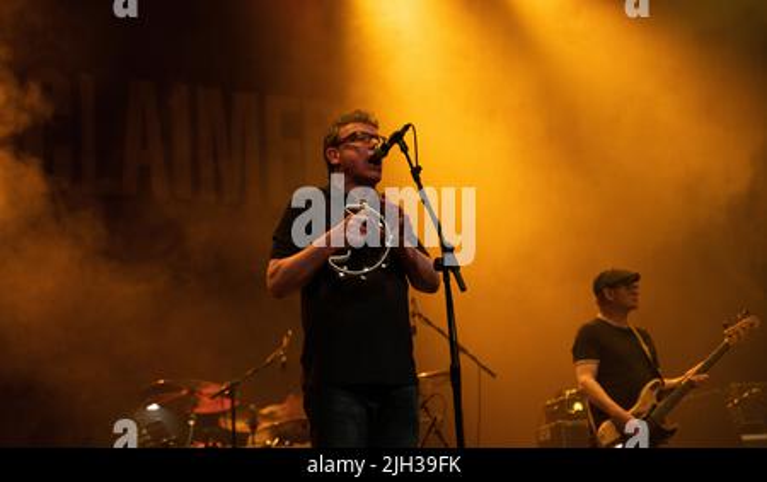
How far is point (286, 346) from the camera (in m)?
7.090
